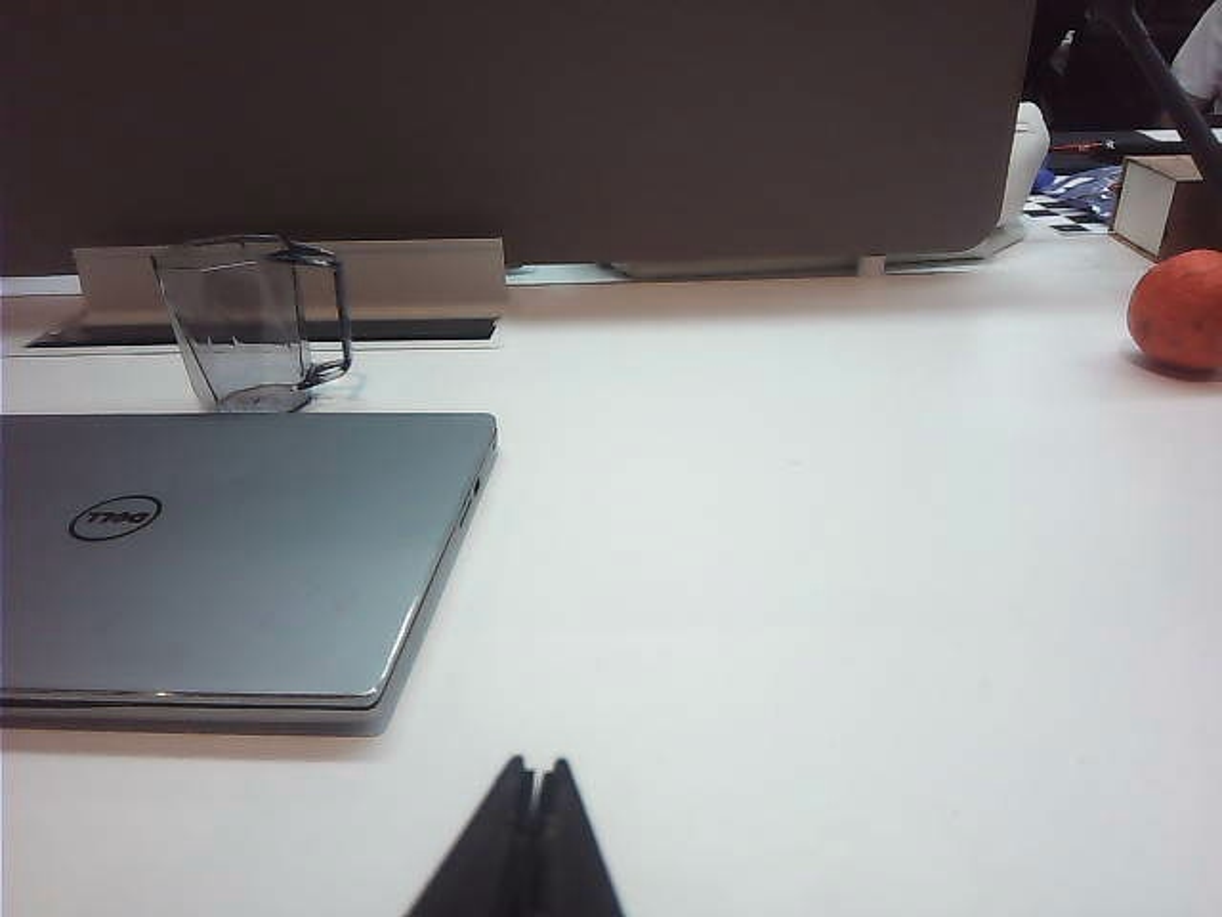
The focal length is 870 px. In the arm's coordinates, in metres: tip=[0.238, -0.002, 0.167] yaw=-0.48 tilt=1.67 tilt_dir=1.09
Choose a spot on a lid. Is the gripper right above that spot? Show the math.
Lid: pixel (230, 554)
Where the gripper would land: below the image
Offset right in the image: about -0.174 m
Offset up in the image: about 0.253 m
Image right, in the arm's axes = (cos(yaw), sin(yaw)) = (cos(-0.48), sin(-0.48)) = (0.887, -0.462)
Image up, in the arm's axes = (-sin(yaw), cos(yaw)) = (0.462, 0.887)
Move = offset right * image right + offset up * image up = -0.174 * (0.887, -0.462) + 0.253 * (0.462, 0.887) = (-0.037, 0.305) m
New position = tip + move = (0.238, -0.002) + (-0.037, 0.305) = (0.201, 0.303) m
Length of the move = sqrt((-0.037)^2 + 0.305^2) = 0.307 m
Lined up (within 0.02 m)? 0.307 >= 0.02, so no
